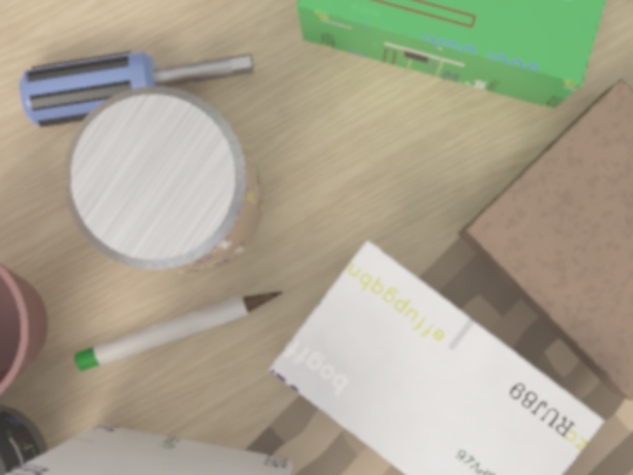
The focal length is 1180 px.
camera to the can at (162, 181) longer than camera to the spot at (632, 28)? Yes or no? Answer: no
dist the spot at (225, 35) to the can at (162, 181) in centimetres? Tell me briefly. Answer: I get 13.8 cm.
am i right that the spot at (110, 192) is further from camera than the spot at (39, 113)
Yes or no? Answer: no
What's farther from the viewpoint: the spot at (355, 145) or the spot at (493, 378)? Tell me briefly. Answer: The spot at (355, 145), it's more distant.
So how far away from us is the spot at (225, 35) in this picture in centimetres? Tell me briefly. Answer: 58.8 cm.
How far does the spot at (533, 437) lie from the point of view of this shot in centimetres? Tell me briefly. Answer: Roughly 50.1 cm from the viewpoint.
